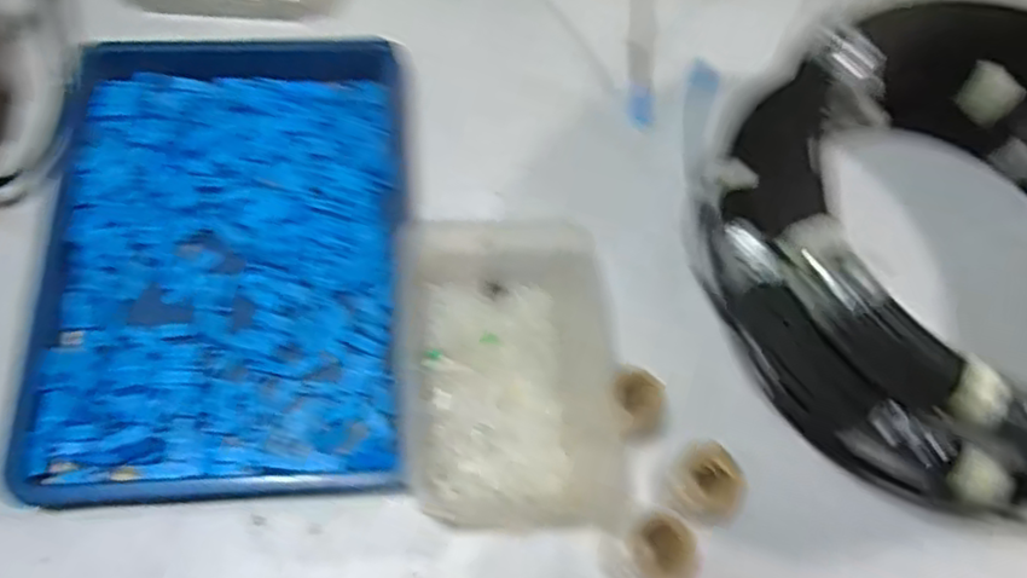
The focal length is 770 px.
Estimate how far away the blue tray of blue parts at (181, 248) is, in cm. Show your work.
Endpoints: (205, 41), (205, 500)
Actual span ≈ 30.3 cm
Apparent span = 500 - 41 = 459 px
Depth = focal length · actual span / apparent span = 770 · 30.3 / 459 = 50.8 cm
